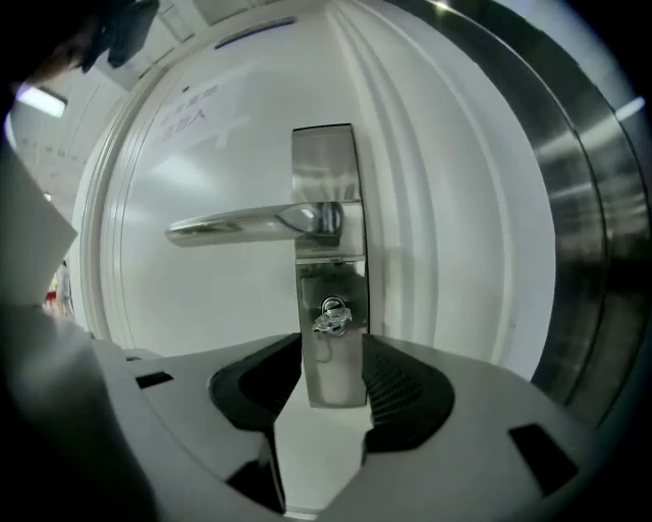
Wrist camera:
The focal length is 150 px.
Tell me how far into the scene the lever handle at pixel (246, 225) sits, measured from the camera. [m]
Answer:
0.083 metres
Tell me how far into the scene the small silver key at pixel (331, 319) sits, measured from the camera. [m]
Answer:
0.137 metres
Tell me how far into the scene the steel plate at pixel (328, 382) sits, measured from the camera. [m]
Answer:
0.143 metres
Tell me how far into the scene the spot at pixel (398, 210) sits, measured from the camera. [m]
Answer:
0.113 metres
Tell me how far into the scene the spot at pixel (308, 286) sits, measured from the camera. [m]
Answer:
0.139 metres
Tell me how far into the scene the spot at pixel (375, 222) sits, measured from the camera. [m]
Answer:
0.143 metres
